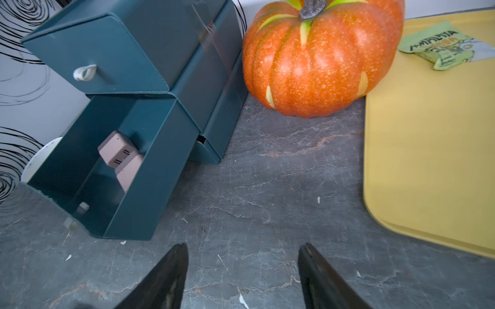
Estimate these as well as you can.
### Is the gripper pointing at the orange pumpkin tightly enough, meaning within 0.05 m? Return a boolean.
false

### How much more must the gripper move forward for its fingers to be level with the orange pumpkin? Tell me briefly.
Around 0.168 m forward.

